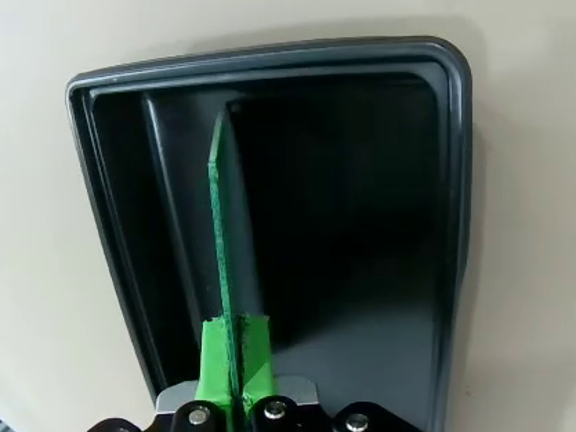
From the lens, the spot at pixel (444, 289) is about 125 millimeters away.
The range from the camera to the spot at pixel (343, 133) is 149 millimeters.
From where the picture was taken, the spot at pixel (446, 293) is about 125 millimeters away.
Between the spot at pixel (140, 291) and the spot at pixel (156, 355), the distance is 33 millimeters.
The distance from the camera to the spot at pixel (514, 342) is 150 millimeters.
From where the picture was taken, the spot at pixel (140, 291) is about 197 millimeters away.
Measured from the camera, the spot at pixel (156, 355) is 210 millimeters away.
